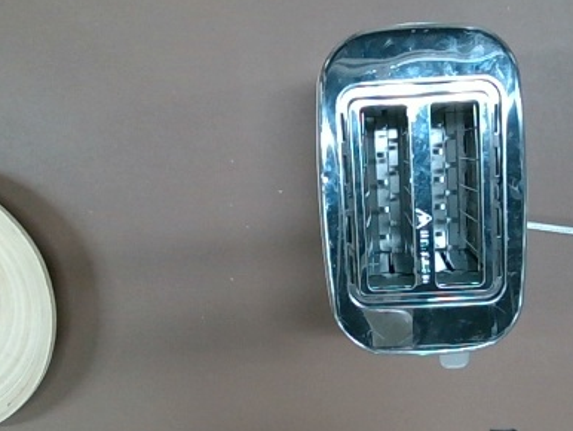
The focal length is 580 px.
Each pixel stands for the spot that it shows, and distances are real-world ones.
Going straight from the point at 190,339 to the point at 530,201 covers 402 millimeters.
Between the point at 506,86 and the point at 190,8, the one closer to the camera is the point at 506,86.
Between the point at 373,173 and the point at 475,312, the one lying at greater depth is the point at 373,173.
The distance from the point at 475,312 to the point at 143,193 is 385 millimeters.
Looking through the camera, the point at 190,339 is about 658 millimeters away.
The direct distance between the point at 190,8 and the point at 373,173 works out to 265 millimeters.
